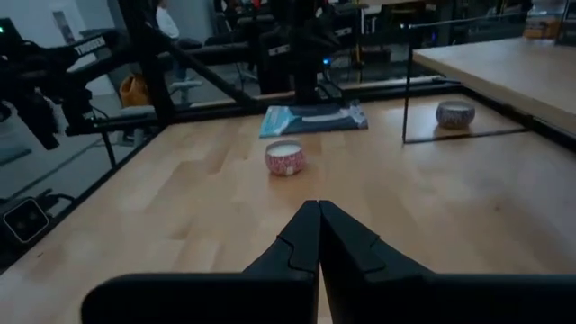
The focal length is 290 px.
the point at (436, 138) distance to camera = 19.3 inches
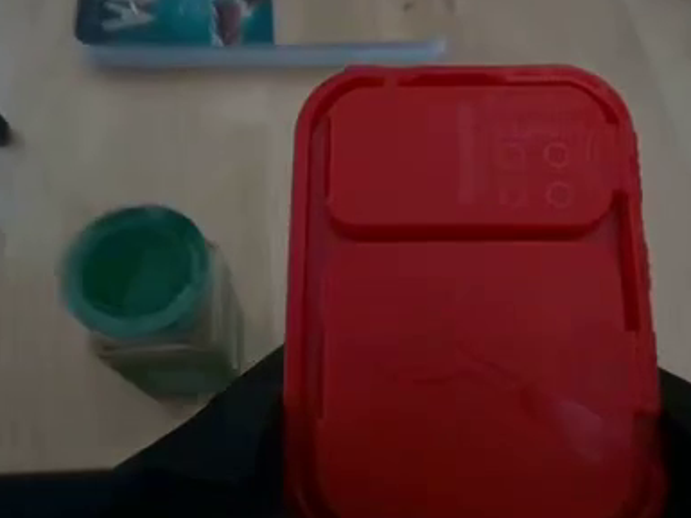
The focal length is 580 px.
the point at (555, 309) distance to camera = 2.7 inches
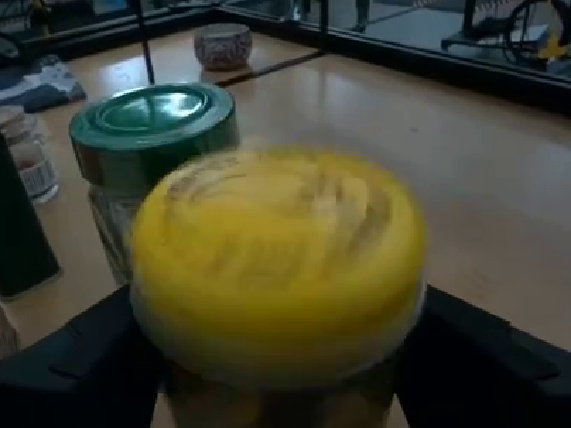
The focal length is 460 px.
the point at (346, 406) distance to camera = 2.8 inches
